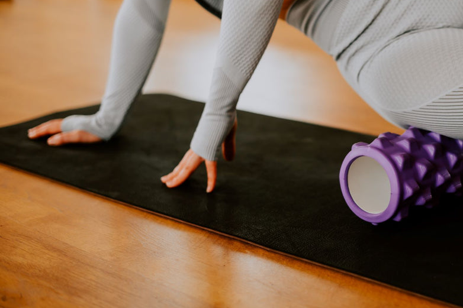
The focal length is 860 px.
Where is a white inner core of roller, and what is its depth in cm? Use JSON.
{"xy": [369, 184], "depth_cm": 134.7}
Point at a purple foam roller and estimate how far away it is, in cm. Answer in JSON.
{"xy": [415, 171], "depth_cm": 129.3}
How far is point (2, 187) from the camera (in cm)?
147.0
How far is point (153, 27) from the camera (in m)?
1.59
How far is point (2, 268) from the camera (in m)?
1.22
